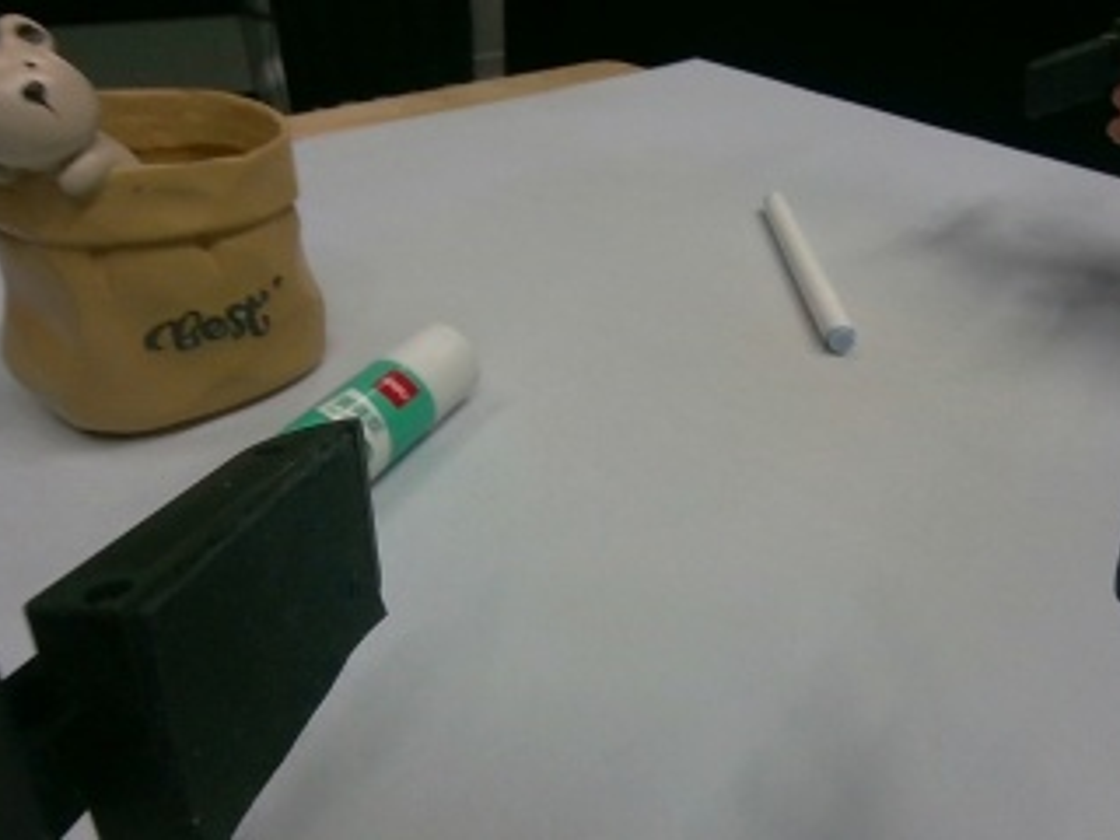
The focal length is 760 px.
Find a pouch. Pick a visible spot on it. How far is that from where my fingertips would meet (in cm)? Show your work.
Where the fingertips would meet: pixel (744, 464), depth: about 11.2 cm
Pouch: pixel (152, 264), depth: about 19.5 cm
Ahead = object depth - fingertip depth = 19.5 - 11.2 = 8.3 cm
Right of the fingertips: about -14.5 cm
Down from the fingertips: about -4.7 cm
Total distance = sqrt(ahead^2 + right^2 + down^2) = sqrt(8.3^2 + (-14.5)^2 + (-4.7)^2) = 17.4 cm
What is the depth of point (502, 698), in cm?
16.6
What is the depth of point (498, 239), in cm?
35.1
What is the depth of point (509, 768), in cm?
15.3
